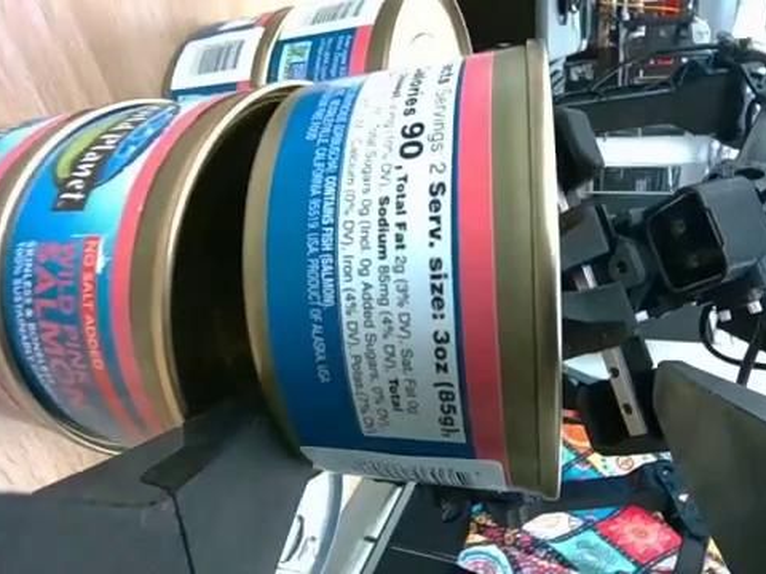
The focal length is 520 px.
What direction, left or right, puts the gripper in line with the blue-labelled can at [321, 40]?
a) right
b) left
b
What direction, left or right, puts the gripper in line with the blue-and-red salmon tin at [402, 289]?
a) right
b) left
b
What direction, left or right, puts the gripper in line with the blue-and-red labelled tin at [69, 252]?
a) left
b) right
a
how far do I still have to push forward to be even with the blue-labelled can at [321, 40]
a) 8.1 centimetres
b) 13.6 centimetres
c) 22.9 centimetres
a
